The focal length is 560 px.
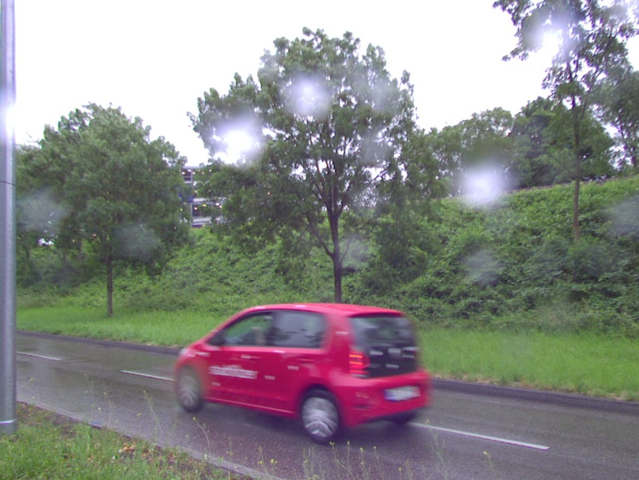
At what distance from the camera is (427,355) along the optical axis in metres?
5.02

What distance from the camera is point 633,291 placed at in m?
16.6

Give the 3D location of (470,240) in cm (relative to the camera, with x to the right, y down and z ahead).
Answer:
(602, 5, 2229)

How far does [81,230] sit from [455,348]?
24.9 meters

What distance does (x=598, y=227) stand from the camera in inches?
808

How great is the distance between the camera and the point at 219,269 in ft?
110

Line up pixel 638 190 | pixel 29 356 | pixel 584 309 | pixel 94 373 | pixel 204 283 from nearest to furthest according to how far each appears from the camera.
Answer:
pixel 94 373
pixel 29 356
pixel 584 309
pixel 638 190
pixel 204 283

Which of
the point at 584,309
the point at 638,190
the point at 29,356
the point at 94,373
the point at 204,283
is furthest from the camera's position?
the point at 204,283

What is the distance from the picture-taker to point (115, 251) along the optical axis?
24.8m

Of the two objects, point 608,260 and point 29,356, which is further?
point 608,260

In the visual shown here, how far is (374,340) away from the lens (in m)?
5.66

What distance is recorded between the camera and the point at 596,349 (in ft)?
40.3

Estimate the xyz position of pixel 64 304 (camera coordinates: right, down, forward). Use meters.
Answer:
(-16.04, 3.93, 35.61)

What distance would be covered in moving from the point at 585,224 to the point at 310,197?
460 inches

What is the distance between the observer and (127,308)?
31504 mm

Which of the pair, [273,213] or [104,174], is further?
[104,174]

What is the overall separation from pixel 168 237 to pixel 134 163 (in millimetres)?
3458

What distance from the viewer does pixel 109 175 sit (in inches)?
1052

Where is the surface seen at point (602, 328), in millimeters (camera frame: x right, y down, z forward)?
(7409, 2246, 14427)

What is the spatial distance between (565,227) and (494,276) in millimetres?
3558

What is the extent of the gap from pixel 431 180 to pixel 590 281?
19.9 ft

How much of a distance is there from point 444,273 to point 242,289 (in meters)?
11.3
